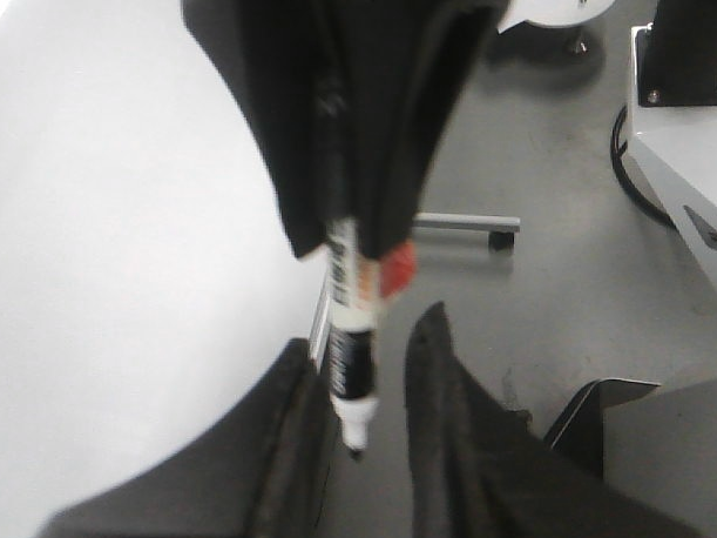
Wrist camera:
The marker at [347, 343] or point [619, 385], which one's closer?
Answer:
The marker at [347, 343].
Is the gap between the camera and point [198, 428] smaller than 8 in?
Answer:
No.
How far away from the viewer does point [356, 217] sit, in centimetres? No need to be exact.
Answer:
14 cm.
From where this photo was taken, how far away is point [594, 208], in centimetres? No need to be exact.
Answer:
132 cm.
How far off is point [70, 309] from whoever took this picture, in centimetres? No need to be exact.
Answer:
35 cm.
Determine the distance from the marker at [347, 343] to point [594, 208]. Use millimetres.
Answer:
1279 mm.
